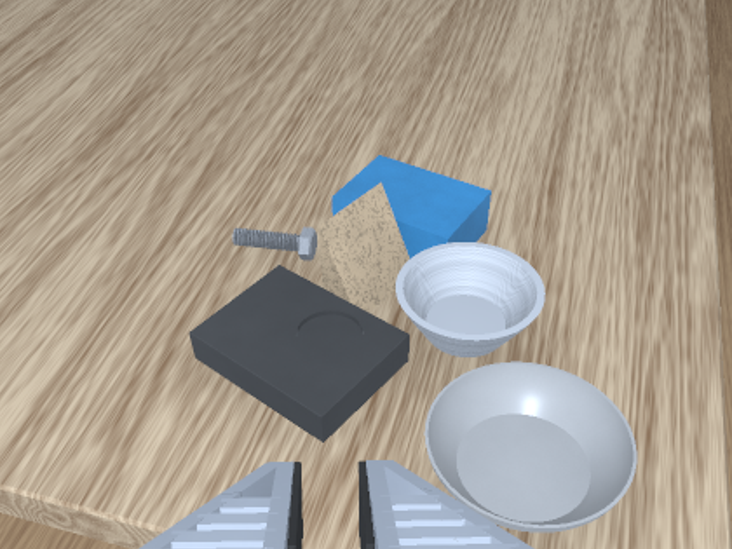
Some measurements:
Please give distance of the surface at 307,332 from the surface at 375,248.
7.3 cm.

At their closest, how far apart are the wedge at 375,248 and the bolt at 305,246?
2.9 cm.

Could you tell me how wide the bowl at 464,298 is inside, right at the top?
7.4 cm.

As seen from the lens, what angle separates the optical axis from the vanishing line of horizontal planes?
41 degrees.

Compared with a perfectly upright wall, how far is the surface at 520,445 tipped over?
90 degrees.

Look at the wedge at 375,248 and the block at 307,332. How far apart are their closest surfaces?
0.8 cm.

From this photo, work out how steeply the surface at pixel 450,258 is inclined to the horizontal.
62 degrees.

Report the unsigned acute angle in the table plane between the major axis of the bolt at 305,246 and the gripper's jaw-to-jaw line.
14 degrees.

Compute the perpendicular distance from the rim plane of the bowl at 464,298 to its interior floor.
2.6 cm.

